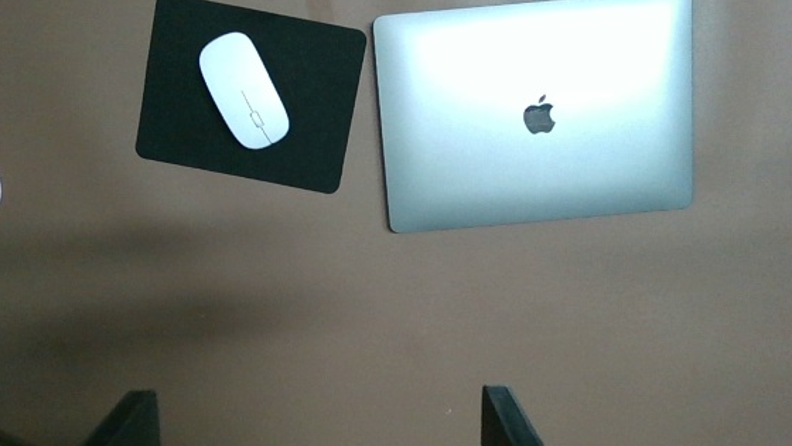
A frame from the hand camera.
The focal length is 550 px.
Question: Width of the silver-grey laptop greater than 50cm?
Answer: No.

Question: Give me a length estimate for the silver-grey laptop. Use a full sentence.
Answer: The longest side of the silver-grey laptop is approximately 30.2cm.

